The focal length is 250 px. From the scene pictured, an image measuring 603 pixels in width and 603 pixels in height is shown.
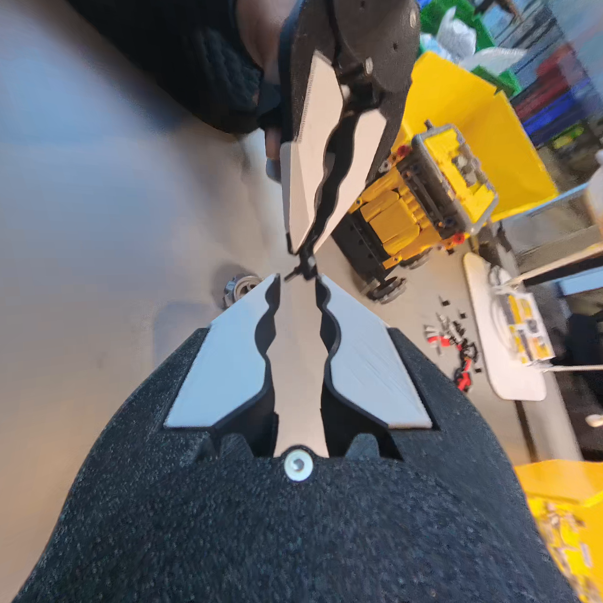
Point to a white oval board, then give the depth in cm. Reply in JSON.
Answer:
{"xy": [509, 385], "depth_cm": 35.8}

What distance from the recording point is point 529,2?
3.61 metres

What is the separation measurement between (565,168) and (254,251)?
5486mm

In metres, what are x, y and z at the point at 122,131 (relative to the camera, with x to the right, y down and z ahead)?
(-0.132, -0.126, 0.187)

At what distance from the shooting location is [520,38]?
368.4 cm

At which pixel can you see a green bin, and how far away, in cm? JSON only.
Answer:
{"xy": [437, 18], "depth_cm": 53.6}

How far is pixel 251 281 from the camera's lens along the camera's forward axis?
0.636ft

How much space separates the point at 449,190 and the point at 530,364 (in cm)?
36.9

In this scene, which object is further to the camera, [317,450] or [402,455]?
[317,450]

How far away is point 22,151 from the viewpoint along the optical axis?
5.97 inches

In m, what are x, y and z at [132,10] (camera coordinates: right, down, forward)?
(-0.126, -0.217, 0.189)

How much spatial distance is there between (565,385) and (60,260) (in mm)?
2936

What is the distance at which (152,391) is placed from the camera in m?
0.07

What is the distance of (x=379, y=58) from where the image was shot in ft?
0.47

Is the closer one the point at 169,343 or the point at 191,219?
the point at 169,343

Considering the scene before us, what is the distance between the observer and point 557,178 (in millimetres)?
3657

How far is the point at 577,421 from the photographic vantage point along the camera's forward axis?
200.4 centimetres

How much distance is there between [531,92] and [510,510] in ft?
18.20

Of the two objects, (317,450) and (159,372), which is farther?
(317,450)
